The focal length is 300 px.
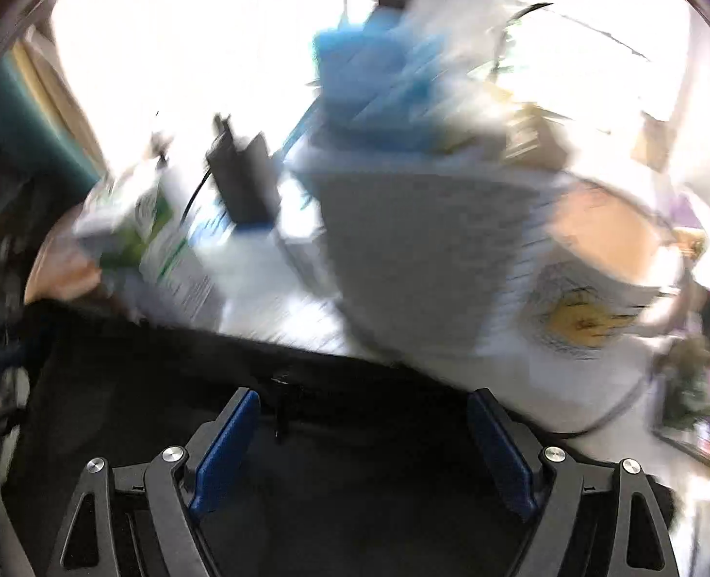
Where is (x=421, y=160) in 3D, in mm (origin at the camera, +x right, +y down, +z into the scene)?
(17, -34, 72)

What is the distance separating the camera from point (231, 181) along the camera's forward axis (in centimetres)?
17.2

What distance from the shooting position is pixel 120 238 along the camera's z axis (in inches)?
4.25

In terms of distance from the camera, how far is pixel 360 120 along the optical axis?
6.5cm

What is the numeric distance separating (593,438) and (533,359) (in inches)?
2.53

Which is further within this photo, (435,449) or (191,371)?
(191,371)

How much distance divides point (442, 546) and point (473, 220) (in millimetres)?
144

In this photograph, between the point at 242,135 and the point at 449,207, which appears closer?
the point at 449,207

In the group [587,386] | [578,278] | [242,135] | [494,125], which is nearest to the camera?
[494,125]

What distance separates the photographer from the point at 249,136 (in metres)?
0.17

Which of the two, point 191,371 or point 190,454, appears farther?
point 191,371

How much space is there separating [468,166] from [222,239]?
0.618 ft

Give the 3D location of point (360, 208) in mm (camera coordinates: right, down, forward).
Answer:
(2, -25, 92)

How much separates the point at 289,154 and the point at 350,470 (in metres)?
0.14

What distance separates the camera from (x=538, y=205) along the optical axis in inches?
2.88

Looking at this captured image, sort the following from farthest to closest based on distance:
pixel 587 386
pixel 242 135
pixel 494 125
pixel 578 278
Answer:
pixel 242 135
pixel 587 386
pixel 578 278
pixel 494 125

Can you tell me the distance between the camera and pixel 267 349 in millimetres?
173

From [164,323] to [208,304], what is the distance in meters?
0.03

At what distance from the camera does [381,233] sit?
99 millimetres

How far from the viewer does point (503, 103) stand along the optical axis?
7.3 cm

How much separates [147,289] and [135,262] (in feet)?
0.07

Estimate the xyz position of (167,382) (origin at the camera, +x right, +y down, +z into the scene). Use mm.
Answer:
(-129, 62, 168)

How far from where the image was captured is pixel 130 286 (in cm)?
13.7
